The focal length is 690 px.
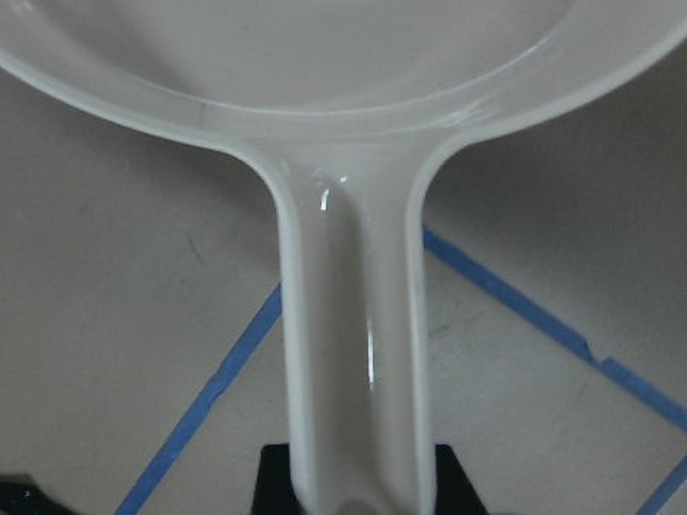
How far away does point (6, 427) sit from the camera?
33.6cm

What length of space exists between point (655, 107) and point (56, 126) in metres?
0.28

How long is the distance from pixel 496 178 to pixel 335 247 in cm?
20.9

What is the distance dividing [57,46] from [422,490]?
13.9cm

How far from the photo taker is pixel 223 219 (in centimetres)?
32.7

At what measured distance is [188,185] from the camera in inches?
12.62

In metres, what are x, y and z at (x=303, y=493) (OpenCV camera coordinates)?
(-0.008, 0.046, 0.133)

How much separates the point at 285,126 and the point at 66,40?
6.4 cm

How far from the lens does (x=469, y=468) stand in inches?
14.72

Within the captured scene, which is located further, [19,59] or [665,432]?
[665,432]

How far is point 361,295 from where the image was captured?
5.55 inches

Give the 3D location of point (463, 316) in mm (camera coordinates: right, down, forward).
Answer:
(60, 30, 352)

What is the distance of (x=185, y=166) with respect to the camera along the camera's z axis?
318 mm

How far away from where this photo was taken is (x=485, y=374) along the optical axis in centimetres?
36.1

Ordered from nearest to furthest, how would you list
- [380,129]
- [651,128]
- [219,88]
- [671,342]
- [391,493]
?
[391,493] → [380,129] → [219,88] → [651,128] → [671,342]

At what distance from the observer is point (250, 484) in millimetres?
358

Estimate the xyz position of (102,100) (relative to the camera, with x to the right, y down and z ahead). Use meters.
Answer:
(-0.057, -0.037, 0.160)

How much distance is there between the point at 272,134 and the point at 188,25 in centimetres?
5.4

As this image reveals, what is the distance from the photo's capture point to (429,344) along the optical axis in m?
0.35

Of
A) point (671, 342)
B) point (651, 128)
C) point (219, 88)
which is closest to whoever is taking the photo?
point (219, 88)

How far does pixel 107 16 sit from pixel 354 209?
9.3cm

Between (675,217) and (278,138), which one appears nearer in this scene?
(278,138)

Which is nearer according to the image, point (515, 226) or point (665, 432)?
point (515, 226)
